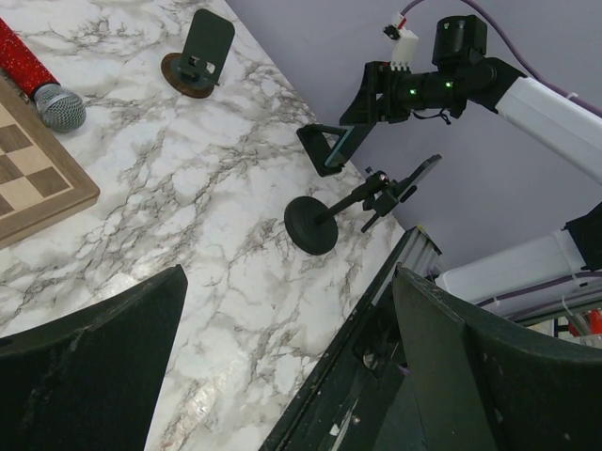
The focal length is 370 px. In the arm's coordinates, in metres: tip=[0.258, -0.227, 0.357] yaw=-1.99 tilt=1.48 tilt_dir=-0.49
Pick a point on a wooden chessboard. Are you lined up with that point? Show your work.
Wooden chessboard: pixel (44, 187)
Where the gripper would land if lowered vertically: (108, 395)
Gap right in the picture ≈ -0.127 m
Gap up in the picture ≈ 0.195 m
Picture right, in the arm's axes = (cos(yaw), sin(yaw)) = (cos(-1.99), sin(-1.99)) = (-0.407, -0.913)
Picture up, in the arm's axes = (-sin(yaw), cos(yaw)) = (0.913, -0.407)
Move = gap right × picture right + gap up × picture up = -0.127 × (-0.407, -0.913) + 0.195 × (0.913, -0.407) = (0.230, 0.037) m
Goal = tip + move = (0.258, -0.227) + (0.230, 0.037) = (0.488, -0.190) m
Distance to move = √(0.230² + 0.037²) = 0.233 m
Lined up (within 0.02 m)? 0.233 ≥ 0.02, so no
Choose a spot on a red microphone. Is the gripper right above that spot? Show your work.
Red microphone: pixel (61, 108)
Where the gripper would land if lowered vertically: (108, 395)
Gap right in the picture ≈ -0.144 m
Gap up in the picture ≈ 0.294 m
Picture right, in the arm's axes = (cos(yaw), sin(yaw)) = (cos(-1.99), sin(-1.99)) = (-0.407, -0.913)
Picture up, in the arm's axes = (-sin(yaw), cos(yaw)) = (0.913, -0.407)
Move = gap right × picture right + gap up × picture up = -0.144 × (-0.407, -0.913) + 0.294 × (0.913, -0.407) = (0.327, 0.012) m
Goal = tip + move = (0.258, -0.227) + (0.327, 0.012) = (0.585, -0.215) m
Distance to move = √(0.327² + 0.012²) = 0.327 m
Lined up (within 0.02 m)? 0.327 ≥ 0.02, so no
